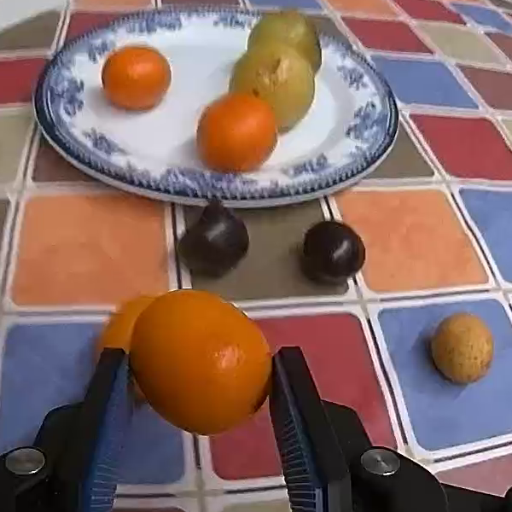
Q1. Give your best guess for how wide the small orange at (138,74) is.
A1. 3.9 cm

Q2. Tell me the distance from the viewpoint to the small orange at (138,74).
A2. 28.5 cm

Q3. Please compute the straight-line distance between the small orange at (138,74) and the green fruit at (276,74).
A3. 7.7 cm

